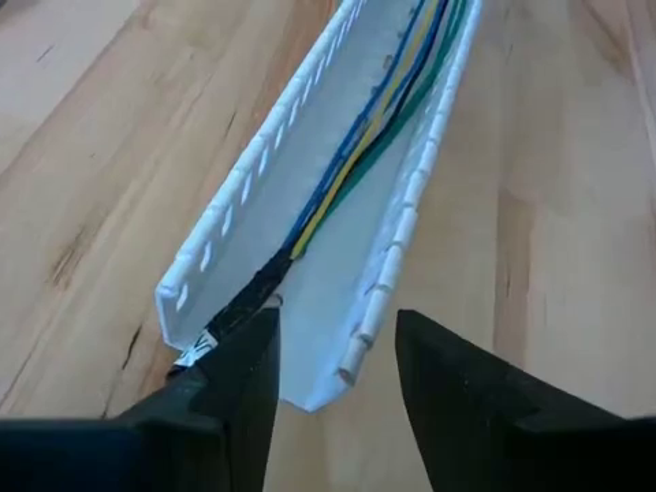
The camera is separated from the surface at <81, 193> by 16.7 centimetres.
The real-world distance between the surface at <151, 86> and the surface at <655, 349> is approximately 25.6 centimetres.
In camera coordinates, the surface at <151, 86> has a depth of 19.8 centimetres.
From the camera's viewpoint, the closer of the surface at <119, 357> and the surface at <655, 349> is the surface at <119, 357>.
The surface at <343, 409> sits 15.6 centimetres from the camera.
